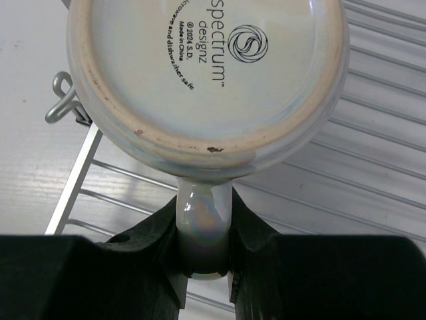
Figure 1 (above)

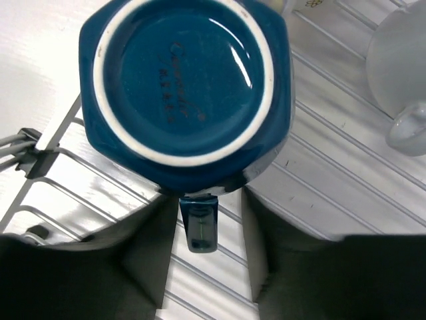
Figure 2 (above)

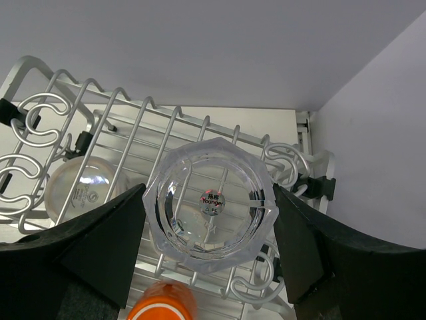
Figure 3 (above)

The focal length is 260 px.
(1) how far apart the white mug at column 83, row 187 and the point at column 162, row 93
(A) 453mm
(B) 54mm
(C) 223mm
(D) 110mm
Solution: (C) 223mm
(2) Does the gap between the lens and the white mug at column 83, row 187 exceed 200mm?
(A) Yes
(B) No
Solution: (A) Yes
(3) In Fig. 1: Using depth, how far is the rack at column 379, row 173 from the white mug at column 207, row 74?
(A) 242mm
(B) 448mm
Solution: (A) 242mm
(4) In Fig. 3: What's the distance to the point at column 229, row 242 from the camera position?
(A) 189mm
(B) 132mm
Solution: (B) 132mm
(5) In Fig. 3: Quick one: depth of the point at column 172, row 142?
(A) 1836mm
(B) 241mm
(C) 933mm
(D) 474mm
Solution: (D) 474mm
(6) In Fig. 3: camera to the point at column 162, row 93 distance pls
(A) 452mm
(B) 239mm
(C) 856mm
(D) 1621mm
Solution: (A) 452mm
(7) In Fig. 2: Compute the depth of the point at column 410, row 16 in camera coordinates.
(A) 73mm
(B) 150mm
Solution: (B) 150mm
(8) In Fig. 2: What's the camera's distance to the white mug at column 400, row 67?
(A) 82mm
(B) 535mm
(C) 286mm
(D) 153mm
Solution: (D) 153mm
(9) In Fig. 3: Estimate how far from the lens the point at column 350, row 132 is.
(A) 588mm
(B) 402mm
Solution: (B) 402mm
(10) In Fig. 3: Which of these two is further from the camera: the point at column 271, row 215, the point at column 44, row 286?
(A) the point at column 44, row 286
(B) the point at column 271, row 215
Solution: (B) the point at column 271, row 215
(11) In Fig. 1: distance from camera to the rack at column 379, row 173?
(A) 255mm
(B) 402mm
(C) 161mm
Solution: (A) 255mm
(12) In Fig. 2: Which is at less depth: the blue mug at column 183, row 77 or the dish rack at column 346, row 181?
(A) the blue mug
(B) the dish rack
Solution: (A) the blue mug
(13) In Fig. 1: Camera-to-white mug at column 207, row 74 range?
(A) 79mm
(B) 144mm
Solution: (A) 79mm
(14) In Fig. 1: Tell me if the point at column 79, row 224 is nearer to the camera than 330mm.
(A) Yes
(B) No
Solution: (A) Yes
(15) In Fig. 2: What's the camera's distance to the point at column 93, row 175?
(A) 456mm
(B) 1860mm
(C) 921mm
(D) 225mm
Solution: (D) 225mm
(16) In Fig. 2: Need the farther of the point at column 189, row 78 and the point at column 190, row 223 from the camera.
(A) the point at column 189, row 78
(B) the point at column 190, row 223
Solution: (B) the point at column 190, row 223
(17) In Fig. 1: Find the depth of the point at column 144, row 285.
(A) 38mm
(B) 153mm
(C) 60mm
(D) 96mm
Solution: (C) 60mm
